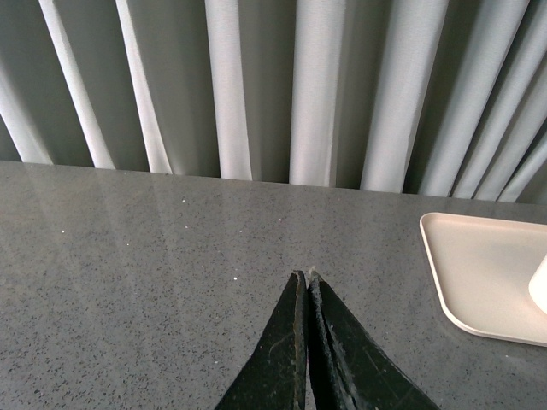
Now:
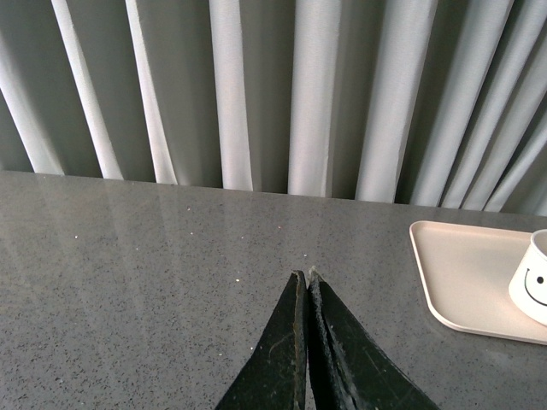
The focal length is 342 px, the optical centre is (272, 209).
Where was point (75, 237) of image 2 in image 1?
[62, 231]
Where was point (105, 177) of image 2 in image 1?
[96, 166]
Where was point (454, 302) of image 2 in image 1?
[469, 303]
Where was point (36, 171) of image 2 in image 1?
[23, 160]
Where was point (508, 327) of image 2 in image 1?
[530, 331]
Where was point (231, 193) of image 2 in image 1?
[229, 183]
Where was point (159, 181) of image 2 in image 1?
[153, 170]
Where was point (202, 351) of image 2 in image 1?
[196, 359]
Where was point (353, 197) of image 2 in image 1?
[358, 187]
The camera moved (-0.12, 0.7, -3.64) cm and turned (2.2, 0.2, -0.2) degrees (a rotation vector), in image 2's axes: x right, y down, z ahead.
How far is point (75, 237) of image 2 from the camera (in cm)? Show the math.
Same point in image 1: (62, 231)
Lens distortion: small
Corrected for the turn = (62, 231) rotated by (-2.2, -0.2, 0.2) degrees = (60, 244)
Shift in x = 60 − 75 = -15 px
Pixels from centre = 60 − 272 = -212 px
Depth = (focal length × move right − pixels from centre × move ahead) / shift = (342 × (-0.12) − (-212) × (-3.64)) / (-15) = (-41.04 − 771.68) / (-15) = -812.72 / (-15) = 54.2 cm
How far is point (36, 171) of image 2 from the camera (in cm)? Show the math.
Same point in image 1: (23, 160)
Lens distortion: small
Corrected for the turn = (23, 160) rotated by (-2.2, -0.2, 0.2) degrees = (23, 172)
Shift in x = 23 − 36 = -13 px
Pixels from centre = 23 − 272 = -249 px
Depth = (focal length × move right − pixels from centre × move ahead) / shift = (342 × (-0.12) − (-249) × (-3.64)) / (-13) = (-41.04 − 906.36) / (-13) = -947.4 / (-13) = 72.9 cm
